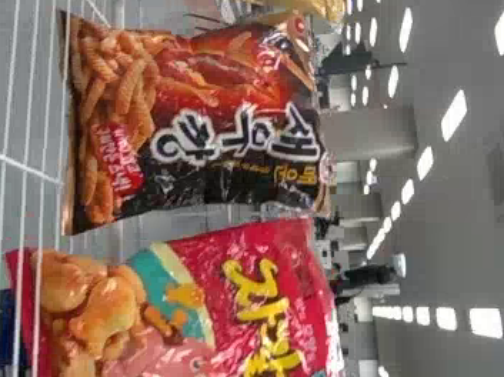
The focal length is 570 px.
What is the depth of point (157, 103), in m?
0.395
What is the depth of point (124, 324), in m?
0.346
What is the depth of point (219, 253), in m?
0.407
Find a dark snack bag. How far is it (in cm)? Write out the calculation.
Pixel: (204, 119)
Opposite edges: (69, 124), (316, 123)
Size in pixels = √((316 − 69)² + (124 − 123)²) = 247 px
Physical size ≈ 18.4 cm
Depth = focal length × physical size / size in pixels = 570 × 18.4 / 247 = 42.5 cm
